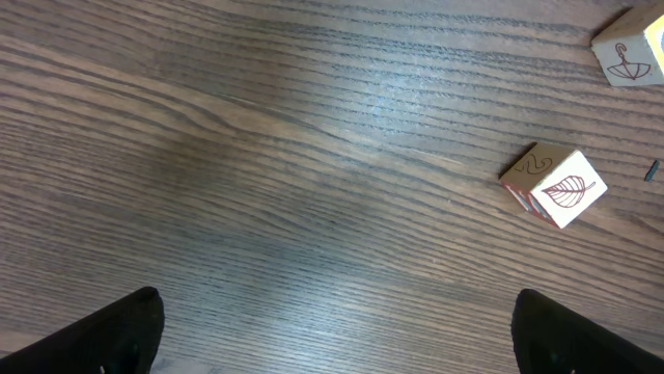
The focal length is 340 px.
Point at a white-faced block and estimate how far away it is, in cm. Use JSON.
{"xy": [554, 183], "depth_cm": 16.4}
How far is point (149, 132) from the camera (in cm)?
17.5
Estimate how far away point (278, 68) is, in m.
0.173
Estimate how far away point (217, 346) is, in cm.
20.7
